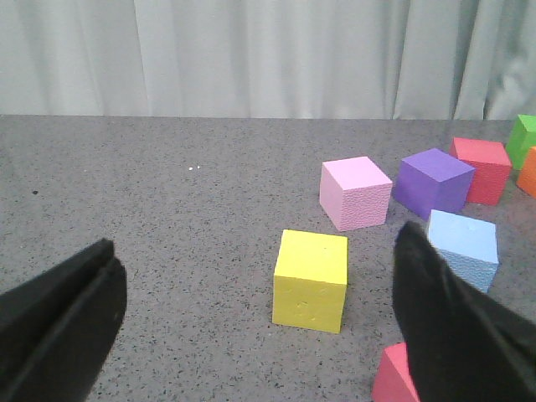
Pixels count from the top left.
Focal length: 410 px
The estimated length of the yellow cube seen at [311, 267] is 82 millimetres.
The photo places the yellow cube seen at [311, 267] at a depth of 345 millimetres.
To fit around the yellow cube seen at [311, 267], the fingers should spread 59 millimetres.
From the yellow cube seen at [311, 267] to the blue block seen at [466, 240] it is 151 millimetres.
